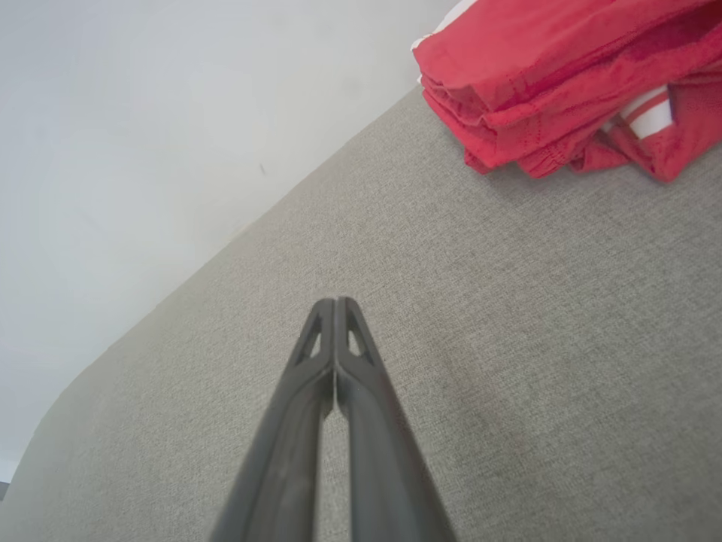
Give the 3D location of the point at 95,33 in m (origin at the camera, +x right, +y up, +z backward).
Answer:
(-0.338, 0.303, -0.465)

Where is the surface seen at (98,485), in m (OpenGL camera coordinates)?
(-0.228, -0.186, -0.292)

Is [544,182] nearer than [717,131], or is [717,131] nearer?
[717,131]

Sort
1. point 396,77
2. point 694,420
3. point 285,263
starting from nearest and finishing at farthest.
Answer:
point 694,420 → point 285,263 → point 396,77

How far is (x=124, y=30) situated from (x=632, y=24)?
0.560 metres

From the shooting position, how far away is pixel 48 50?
18.28 inches

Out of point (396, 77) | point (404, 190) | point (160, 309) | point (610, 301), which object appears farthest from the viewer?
point (396, 77)

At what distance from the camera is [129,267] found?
2.144ft

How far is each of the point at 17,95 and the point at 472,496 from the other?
70.1cm

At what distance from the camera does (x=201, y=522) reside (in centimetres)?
20.3

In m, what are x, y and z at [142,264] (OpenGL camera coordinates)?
(-0.397, 0.012, -0.654)

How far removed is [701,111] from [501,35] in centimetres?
10.8

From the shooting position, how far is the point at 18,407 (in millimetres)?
790

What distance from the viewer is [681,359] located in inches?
4.93

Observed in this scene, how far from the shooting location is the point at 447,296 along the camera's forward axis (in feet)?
0.638

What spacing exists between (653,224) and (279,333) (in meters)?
0.220

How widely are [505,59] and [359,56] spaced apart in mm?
401

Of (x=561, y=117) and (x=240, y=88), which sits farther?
(x=240, y=88)

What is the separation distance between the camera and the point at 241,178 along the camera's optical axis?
0.599 metres

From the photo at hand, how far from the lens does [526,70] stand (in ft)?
0.514

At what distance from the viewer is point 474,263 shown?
0.647 ft

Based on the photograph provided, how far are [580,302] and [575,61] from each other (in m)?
0.098

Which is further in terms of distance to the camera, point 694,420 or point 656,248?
point 656,248
